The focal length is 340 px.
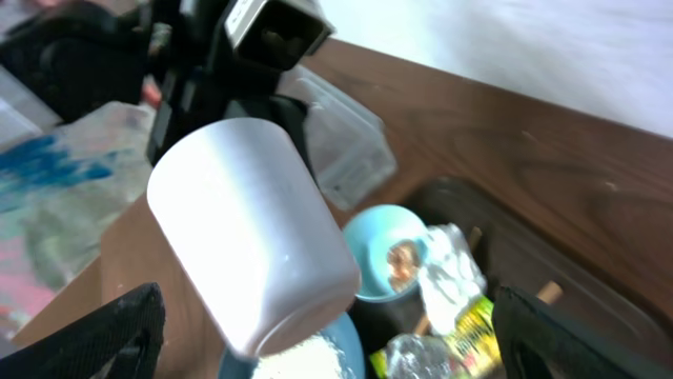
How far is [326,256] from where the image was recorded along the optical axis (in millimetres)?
132

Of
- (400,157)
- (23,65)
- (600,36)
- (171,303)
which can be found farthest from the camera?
(171,303)

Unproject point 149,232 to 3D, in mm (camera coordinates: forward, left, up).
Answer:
(794, 429, -104)

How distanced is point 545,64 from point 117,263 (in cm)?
91.5

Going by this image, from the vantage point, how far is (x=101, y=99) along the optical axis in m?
0.23

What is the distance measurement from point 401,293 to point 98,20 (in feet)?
1.13

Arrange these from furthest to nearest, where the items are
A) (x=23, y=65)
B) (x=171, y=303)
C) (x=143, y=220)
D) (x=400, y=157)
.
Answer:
(x=143, y=220), (x=171, y=303), (x=400, y=157), (x=23, y=65)

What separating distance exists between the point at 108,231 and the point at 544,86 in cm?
102.6

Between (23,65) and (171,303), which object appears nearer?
(23,65)

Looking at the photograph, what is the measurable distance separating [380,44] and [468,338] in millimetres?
579

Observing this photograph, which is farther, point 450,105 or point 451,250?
point 450,105

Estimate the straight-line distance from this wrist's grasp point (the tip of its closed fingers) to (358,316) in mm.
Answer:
352

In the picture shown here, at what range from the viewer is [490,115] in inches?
19.53

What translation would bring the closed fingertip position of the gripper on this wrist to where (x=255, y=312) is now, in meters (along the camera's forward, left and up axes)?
(0.026, 0.028, -0.009)

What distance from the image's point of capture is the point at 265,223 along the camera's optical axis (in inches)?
5.13

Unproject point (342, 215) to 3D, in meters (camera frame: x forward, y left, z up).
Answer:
(0.530, -0.014, -0.043)

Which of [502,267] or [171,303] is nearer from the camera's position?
[502,267]

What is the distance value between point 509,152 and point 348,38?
0.51 m

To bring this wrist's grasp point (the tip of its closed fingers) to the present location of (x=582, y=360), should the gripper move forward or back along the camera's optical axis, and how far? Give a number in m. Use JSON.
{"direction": "back", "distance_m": 0.031}

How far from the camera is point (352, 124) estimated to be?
24.50 inches

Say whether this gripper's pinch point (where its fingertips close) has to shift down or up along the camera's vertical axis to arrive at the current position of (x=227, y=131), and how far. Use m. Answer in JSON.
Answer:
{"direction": "up", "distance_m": 0.059}

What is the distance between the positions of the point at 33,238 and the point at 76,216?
0.10m

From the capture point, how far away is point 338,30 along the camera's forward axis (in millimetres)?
811

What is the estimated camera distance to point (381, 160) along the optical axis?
0.50m

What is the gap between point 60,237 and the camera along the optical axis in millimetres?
884

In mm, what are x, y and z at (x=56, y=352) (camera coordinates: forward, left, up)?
(61, 50, -29)

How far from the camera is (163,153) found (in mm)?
205
